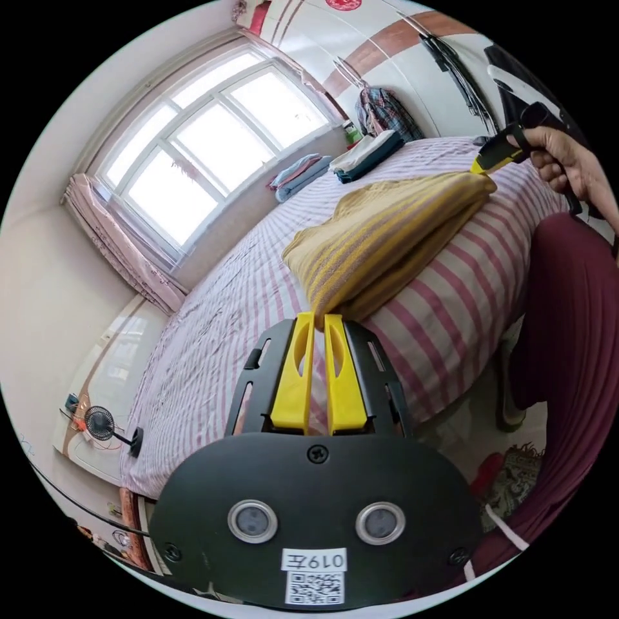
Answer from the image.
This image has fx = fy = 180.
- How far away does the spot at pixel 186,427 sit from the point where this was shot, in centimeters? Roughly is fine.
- The estimated depth of the spot at pixel 186,427 from the camera is 36cm.
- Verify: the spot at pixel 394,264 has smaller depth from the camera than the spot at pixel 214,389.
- Yes
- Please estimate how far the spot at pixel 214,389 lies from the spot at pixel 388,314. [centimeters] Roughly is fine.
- The straight-line distance between the spot at pixel 214,389 and the spot at pixel 388,314 is 42cm.
